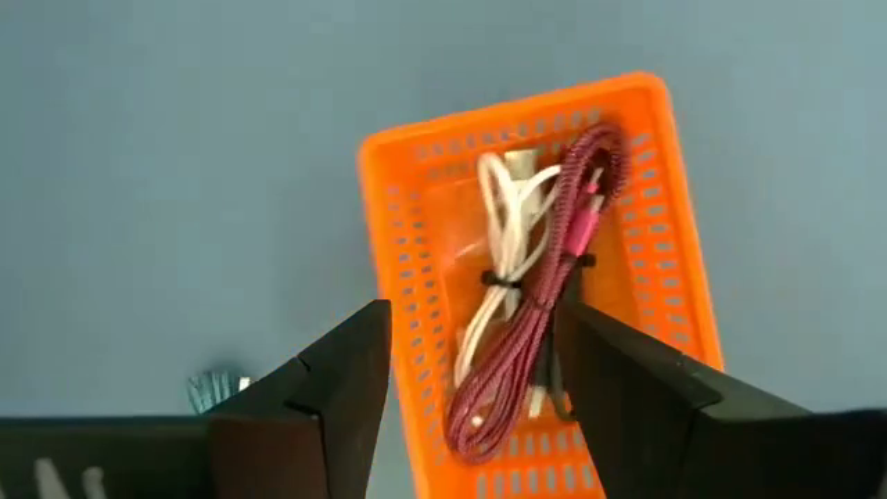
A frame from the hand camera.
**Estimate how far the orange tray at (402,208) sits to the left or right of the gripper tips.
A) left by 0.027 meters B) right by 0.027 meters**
A)

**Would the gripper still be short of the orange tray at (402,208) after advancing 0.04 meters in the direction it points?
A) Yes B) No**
A)

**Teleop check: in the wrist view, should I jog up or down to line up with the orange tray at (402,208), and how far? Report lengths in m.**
Up by 0.002 meters.

